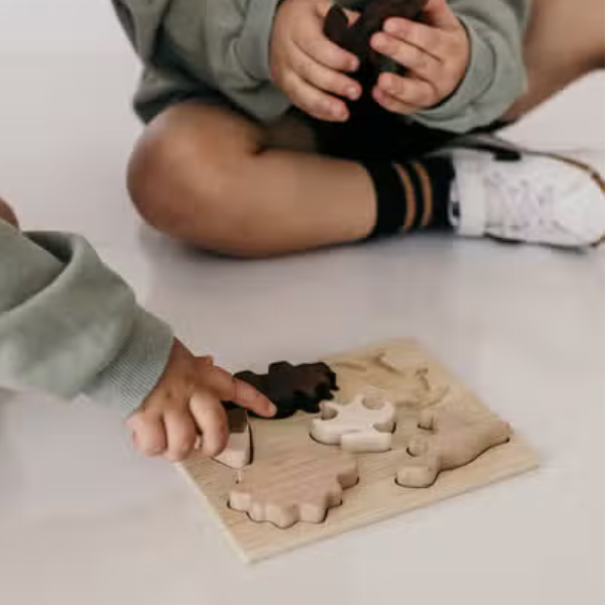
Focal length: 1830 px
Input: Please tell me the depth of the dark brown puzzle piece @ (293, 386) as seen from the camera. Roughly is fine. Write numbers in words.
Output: five feet
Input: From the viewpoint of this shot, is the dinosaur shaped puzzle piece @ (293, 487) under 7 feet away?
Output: yes
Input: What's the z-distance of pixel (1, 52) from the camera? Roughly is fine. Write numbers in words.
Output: eight feet
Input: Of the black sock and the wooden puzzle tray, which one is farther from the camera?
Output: the black sock
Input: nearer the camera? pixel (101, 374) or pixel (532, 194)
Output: pixel (101, 374)
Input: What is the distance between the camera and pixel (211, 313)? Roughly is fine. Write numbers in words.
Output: six feet
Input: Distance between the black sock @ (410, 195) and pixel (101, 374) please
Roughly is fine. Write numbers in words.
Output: two feet
